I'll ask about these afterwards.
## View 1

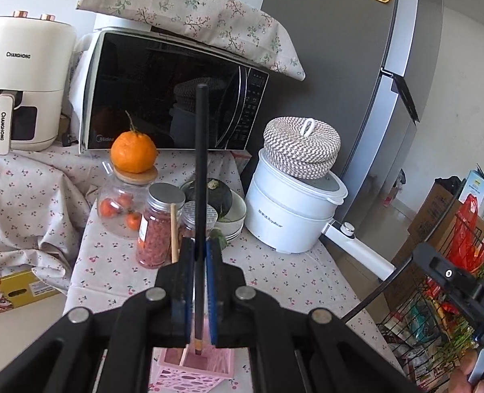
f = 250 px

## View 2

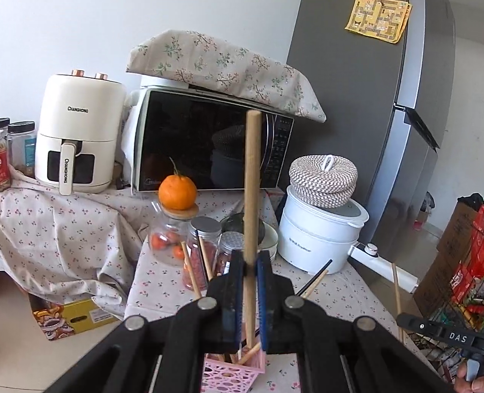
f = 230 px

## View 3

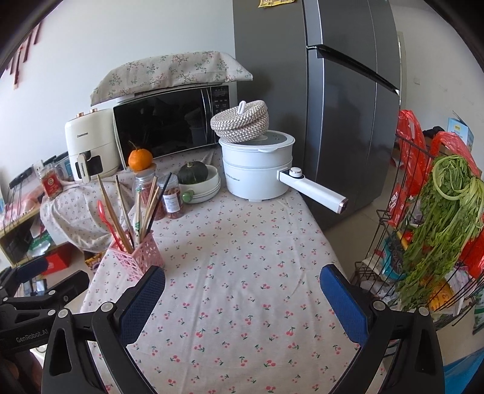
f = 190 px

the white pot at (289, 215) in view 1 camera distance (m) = 0.515
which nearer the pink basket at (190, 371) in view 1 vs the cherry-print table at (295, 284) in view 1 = pink basket
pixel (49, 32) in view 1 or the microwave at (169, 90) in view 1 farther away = microwave at (169, 90) in view 1
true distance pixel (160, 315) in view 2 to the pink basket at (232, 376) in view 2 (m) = 0.185
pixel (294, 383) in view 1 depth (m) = 0.046
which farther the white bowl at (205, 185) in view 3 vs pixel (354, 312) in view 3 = white bowl at (205, 185) in view 3
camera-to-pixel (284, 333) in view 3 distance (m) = 0.255
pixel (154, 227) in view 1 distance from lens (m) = 0.354
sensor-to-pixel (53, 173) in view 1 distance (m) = 0.391
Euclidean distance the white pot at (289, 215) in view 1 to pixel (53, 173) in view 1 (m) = 0.499
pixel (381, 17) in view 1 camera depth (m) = 0.496
